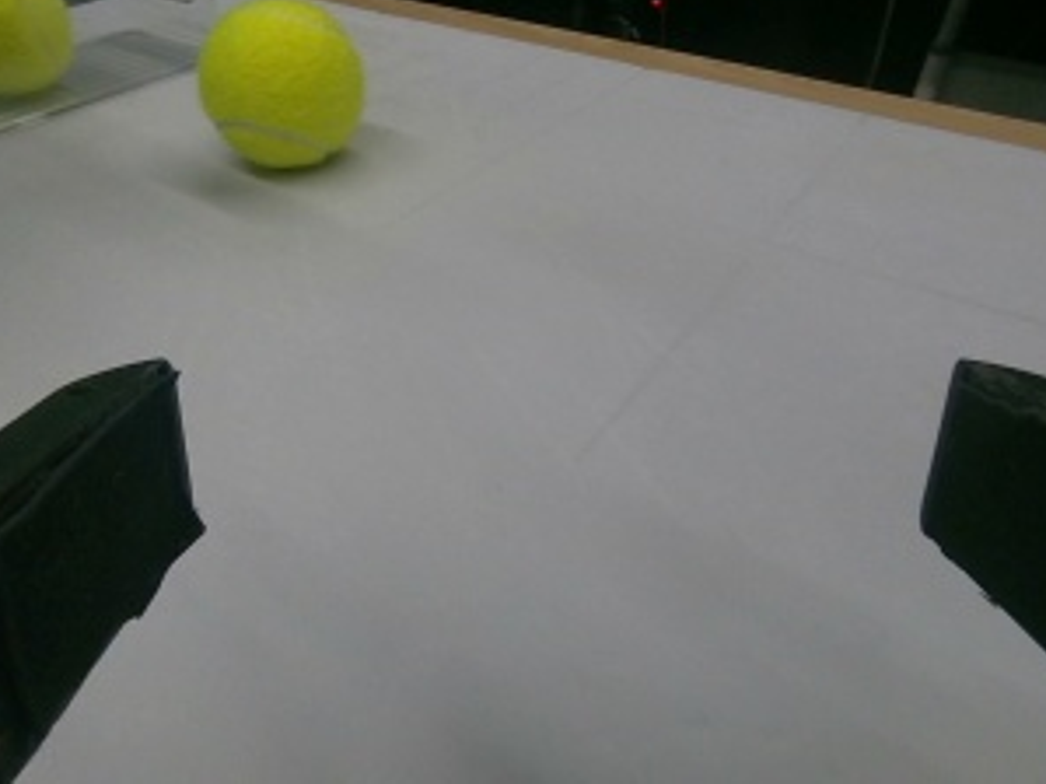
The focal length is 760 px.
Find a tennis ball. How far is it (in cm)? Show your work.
Pixel: (278, 57)
Edge pixels: (201, 82), (362, 82)
Apparent span = 362 - 201 = 161 px
True span ~ 6.2 cm
Depth = focal length * true span / apparent span = 760 * 6.2 / 161 = 29.3 cm
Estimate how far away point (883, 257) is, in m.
0.271
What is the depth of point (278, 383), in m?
0.217
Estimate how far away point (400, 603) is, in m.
0.161
